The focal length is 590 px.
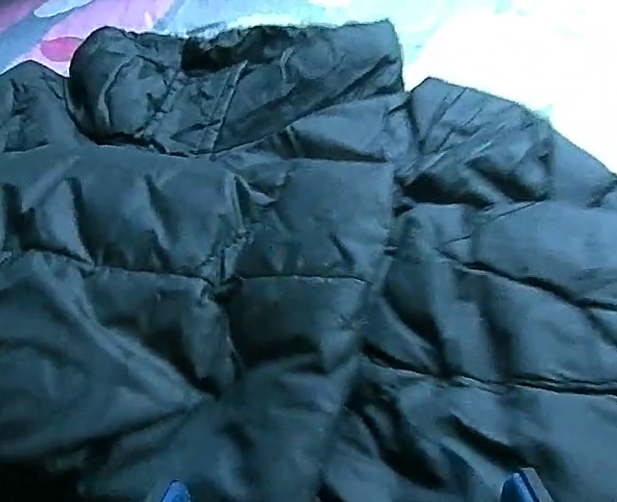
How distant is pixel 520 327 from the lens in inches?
6.90

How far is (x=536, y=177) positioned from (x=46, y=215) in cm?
19.5

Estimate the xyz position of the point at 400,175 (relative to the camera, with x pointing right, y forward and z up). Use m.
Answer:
(0.038, 0.249, 0.032)

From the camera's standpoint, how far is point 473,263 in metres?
0.199

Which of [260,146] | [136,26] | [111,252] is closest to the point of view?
[111,252]

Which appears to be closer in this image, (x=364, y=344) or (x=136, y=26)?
(x=364, y=344)

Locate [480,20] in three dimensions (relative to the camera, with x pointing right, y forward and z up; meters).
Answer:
(0.119, 0.393, 0.169)

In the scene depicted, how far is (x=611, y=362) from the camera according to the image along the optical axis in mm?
160

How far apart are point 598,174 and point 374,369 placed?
0.148m

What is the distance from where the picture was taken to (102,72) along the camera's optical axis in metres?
0.337

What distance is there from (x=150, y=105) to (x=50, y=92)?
7.1 centimetres

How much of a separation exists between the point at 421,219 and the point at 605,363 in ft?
0.286

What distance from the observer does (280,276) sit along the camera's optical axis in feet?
0.597

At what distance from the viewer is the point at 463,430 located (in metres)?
0.149

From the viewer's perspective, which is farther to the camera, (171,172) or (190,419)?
(171,172)

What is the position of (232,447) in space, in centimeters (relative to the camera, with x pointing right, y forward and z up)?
(-2.1, 15.0, -5.1)

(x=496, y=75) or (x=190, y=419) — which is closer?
(x=190, y=419)

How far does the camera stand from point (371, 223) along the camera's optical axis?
0.198 metres

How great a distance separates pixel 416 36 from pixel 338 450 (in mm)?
315

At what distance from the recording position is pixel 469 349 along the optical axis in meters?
0.175

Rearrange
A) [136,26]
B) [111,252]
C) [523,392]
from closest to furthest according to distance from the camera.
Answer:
1. [523,392]
2. [111,252]
3. [136,26]

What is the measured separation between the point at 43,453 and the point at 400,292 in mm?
125

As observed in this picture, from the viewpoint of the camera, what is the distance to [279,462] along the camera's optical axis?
0.480ft
